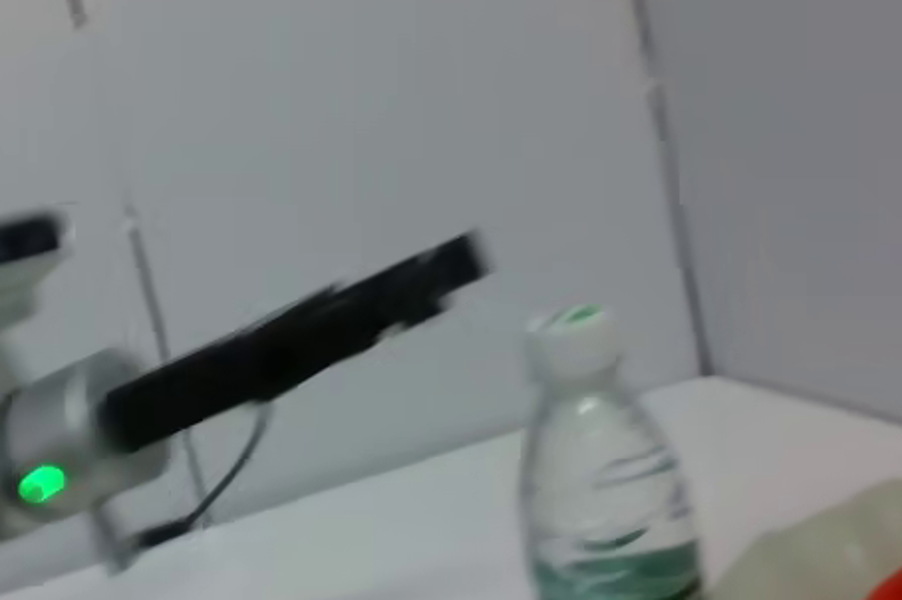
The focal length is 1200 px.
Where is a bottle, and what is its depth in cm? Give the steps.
Location: (608, 529)
Endpoints: (529, 563), (694, 530)
Span in the image = sqrt((694 - 529)**2 + (563 - 530)**2) = 168 px
Real span ~ 5.8 cm
Distance from the camera = focal length * real span / span in the image = 1200 * 5.8 / 168 = 41.4 cm
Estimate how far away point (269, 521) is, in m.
0.857
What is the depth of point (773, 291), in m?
0.849
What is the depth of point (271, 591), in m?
0.728
